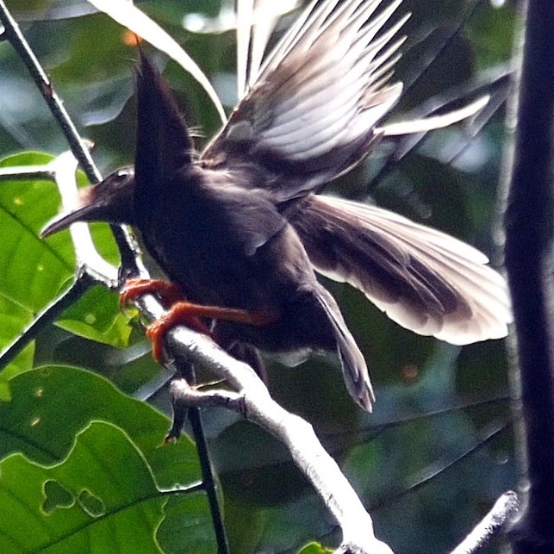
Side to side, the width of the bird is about 6 inches.
